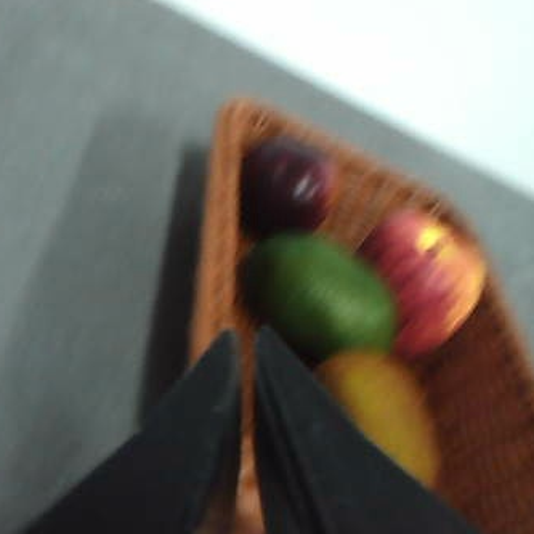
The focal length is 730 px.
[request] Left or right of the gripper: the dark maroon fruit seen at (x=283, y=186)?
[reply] right
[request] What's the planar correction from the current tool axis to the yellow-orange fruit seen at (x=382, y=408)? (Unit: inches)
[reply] right: 2.1 in; down: 4.9 in
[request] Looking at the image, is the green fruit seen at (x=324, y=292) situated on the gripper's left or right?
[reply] right
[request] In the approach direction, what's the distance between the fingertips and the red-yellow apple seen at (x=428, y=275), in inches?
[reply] 9.4 in
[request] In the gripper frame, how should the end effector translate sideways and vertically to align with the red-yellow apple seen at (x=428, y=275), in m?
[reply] right: 0.095 m; down: 0.114 m
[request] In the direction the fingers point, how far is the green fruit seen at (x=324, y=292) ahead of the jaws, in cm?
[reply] 20.4 cm
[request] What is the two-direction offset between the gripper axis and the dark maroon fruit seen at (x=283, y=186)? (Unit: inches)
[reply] right: 0.7 in; down: 3.2 in
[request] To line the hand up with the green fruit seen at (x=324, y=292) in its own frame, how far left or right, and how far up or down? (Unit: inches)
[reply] right: 1.4 in; down: 4.1 in
